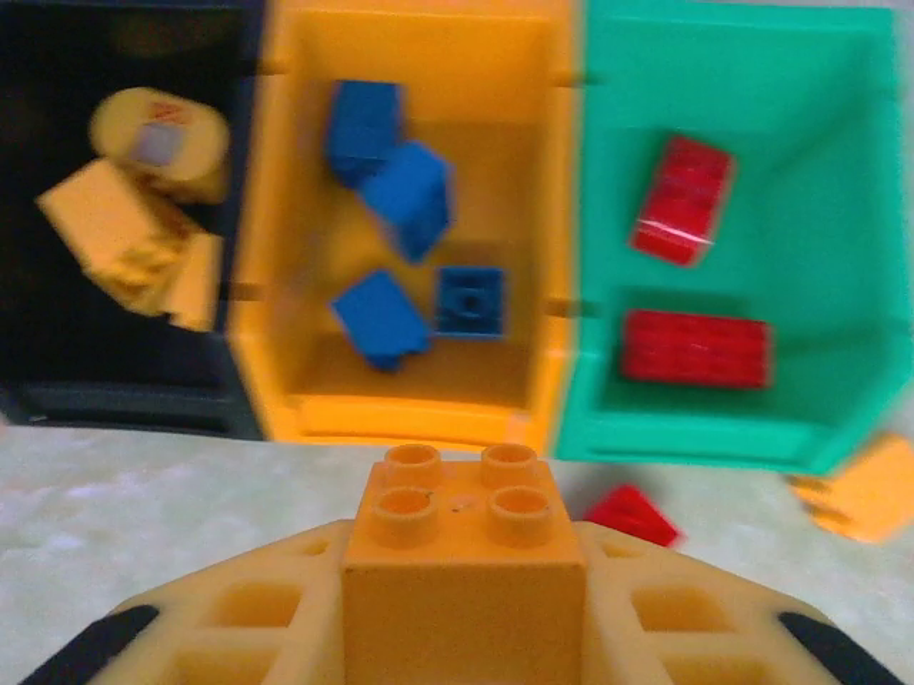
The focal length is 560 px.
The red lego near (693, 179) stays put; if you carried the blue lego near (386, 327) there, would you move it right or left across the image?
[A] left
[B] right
B
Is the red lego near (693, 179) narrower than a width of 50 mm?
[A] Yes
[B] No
A
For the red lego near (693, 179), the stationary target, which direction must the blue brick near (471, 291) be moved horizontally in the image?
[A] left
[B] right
B
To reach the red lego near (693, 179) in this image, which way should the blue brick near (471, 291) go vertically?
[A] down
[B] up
B
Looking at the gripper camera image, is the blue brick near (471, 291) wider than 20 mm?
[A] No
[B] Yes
B
